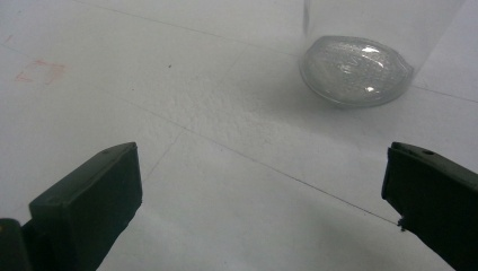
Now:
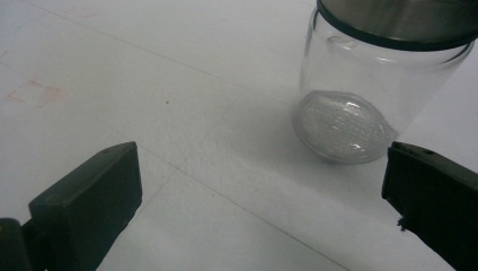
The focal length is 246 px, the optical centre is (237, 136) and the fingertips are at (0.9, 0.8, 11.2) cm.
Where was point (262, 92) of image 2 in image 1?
[265, 45]
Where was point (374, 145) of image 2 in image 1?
[390, 84]
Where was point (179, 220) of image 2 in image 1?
[190, 176]
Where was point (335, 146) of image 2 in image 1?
[347, 90]
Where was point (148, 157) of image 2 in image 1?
[155, 120]
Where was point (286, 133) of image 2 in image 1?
[294, 83]
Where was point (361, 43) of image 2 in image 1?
out of view
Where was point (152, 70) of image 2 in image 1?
[152, 37]
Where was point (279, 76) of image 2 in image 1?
[282, 27]
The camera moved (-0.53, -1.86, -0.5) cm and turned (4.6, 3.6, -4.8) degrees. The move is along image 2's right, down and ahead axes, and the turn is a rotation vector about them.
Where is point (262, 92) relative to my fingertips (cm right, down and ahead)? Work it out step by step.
In image 1: (265, 45)
Lens distortion: small
Without the rotation = (265, 45) rotated by (-4.6, -3.6, 4.8) degrees = (255, 69)
Shift in y = 69 - 92 = -23 px
Pixels from centre = 69 - 136 = -67 px
Depth = (focal length * move down - pixels from centre * move ahead) / shift = (246 * (-1.86) - (-67) * (-0.5)) / (-23) = (-457.56 - 33.5) / (-23) = -491.06 / (-23) = 21.4 cm
Right of the camera = (x - centre x) * depth / focal length = (262 - 237) * 21.4 / 246 = 2.2 cm
Down from the camera = (y - centre y) * depth / focal length = (92 - 136) * 21.4 / 246 = -3.8 cm
From the fingertips = (right, down, depth) - fingertips = (2.2, -3.8, 21.4) - (0.9, 0.8, 11.2) = (1.3, -4.6, 10.2) cm
Would the fingertips close on that exact spot? no
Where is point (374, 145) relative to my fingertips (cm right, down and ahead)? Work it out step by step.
In image 1: (390, 84)
Lens distortion: small
Without the rotation = (390, 84) rotated by (-4.6, -3.6, 4.8) degrees = (371, 117)
Shift in y = 117 - 145 = -28 px
Pixels from centre = 117 - 136 = -19 px
Depth = (focal length * move down - pixels from centre * move ahead) / shift = (246 * (-1.86) - (-19) * (-0.5)) / (-28) = (-457.56 - 9.5) / (-28) = -467.06 / (-28) = 16.7 cm
Right of the camera = (x - centre x) * depth / focal length = (374 - 237) * 16.7 / 246 = 9.3 cm
Down from the camera = (y - centre y) * depth / focal length = (145 - 136) * 16.7 / 246 = 0.6 cm
From the fingertips = (right, down, depth) - fingertips = (9.3, 0.6, 16.7) - (0.9, 0.8, 11.2) = (8.4, -0.2, 5.5) cm
Would the fingertips close on that exact spot? no
